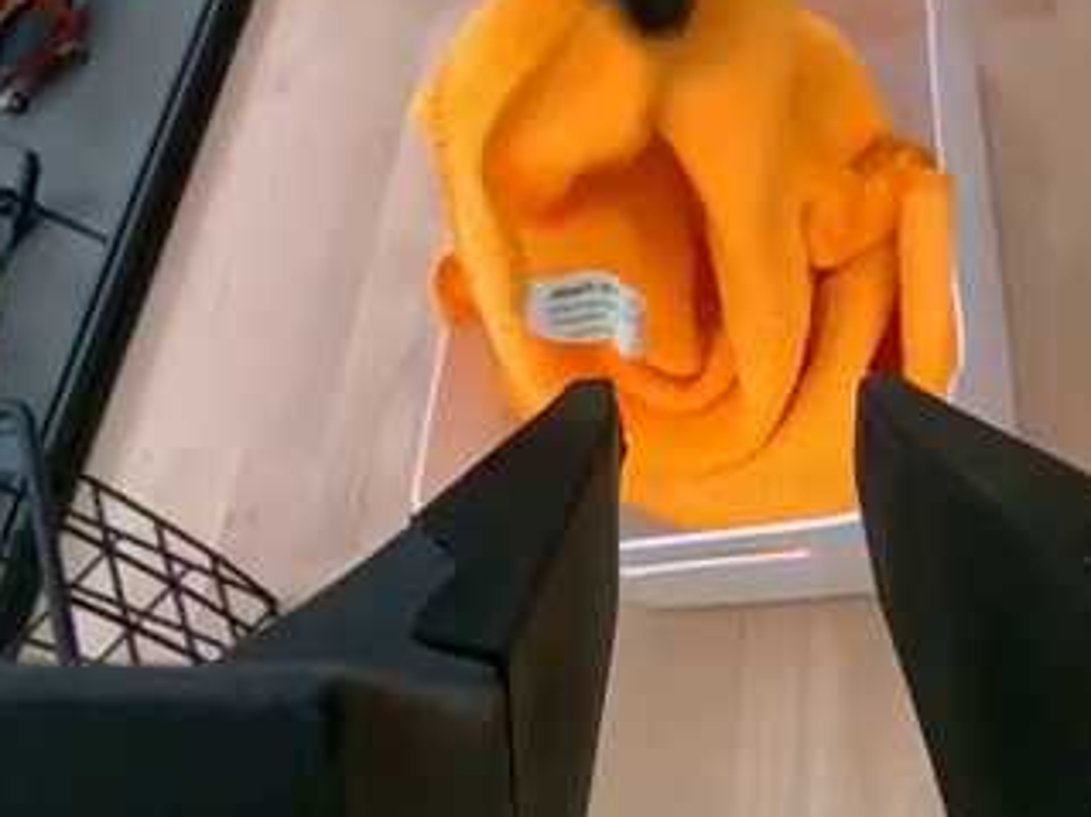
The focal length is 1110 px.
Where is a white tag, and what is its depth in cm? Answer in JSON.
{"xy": [586, 305], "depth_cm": 26.0}
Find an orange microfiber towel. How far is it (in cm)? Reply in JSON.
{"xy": [699, 213], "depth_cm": 26.4}
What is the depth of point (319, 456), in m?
0.434
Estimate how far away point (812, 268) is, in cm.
26.3
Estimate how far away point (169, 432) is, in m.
0.496
